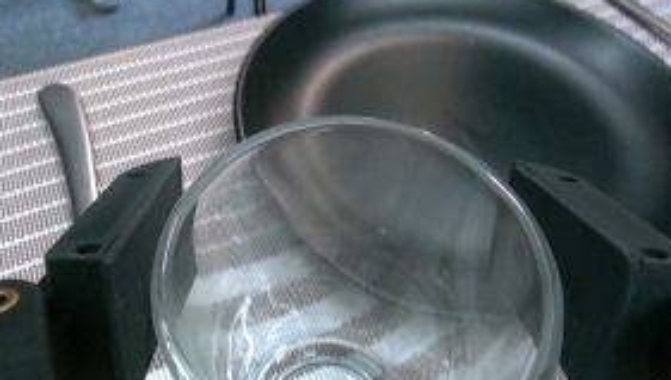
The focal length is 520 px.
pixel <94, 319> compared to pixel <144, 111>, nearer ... Pixel <94, 319>.
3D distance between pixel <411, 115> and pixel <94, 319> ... 8.0 inches.
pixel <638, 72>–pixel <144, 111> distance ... 9.6 inches.
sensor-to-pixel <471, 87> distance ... 10.6 inches.
